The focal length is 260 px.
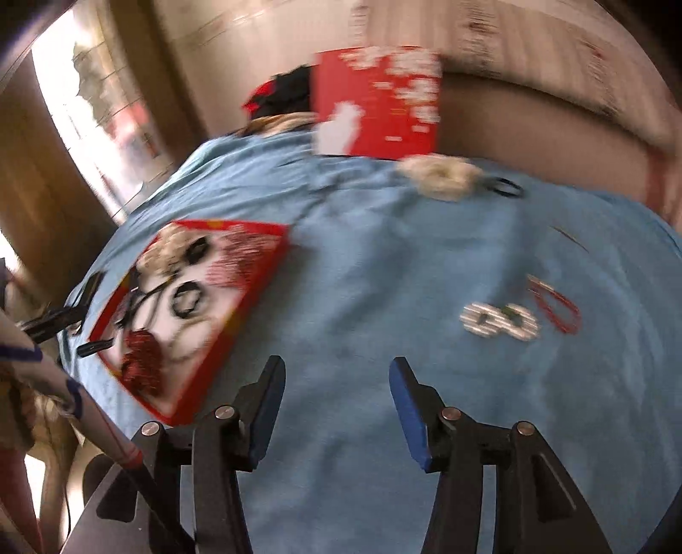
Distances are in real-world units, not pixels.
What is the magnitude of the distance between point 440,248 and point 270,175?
364 millimetres

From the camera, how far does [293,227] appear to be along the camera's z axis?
0.353 metres

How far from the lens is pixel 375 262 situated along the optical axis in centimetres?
27.9

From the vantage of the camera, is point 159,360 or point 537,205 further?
point 537,205

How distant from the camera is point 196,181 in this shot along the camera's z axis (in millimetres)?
555

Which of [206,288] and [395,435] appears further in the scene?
[206,288]

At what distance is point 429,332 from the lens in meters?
0.228

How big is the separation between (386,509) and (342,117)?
1.852 ft

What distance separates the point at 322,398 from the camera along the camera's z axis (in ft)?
0.678

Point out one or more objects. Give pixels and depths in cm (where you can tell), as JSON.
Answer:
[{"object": "red bracelet", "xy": [559, 307]}, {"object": "tray", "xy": [255, 281], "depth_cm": 27.0}]

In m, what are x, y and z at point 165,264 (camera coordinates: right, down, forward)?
(-0.253, -0.044, 0.326)

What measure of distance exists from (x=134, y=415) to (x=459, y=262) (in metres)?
0.413

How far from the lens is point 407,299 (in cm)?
25.2

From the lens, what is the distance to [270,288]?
0.955 ft

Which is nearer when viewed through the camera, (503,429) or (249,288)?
(503,429)

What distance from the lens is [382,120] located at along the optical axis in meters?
0.389

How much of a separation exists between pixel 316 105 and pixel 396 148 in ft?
0.604

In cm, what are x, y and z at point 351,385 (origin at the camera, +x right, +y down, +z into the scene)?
(1.2, 7.7, 21.1)
